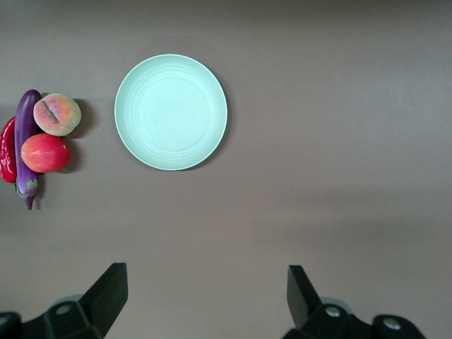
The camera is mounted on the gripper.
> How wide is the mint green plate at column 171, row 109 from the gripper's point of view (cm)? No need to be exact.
22 cm
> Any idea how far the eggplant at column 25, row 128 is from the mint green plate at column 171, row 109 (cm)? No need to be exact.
29 cm
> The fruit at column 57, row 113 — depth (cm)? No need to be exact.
51 cm
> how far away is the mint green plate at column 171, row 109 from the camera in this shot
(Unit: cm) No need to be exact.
56 cm
